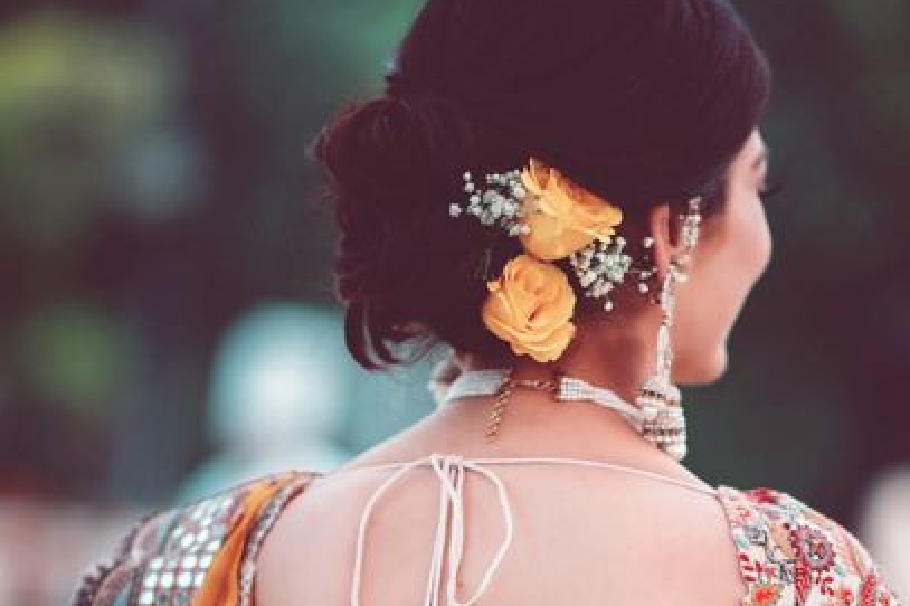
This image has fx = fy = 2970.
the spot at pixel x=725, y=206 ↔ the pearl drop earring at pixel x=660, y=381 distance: 0.10 m.
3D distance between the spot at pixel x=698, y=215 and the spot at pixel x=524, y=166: 0.10 m.
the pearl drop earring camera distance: 1.51 m.
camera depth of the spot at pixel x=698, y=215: 1.50 m.
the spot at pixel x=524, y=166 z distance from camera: 1.45 m.
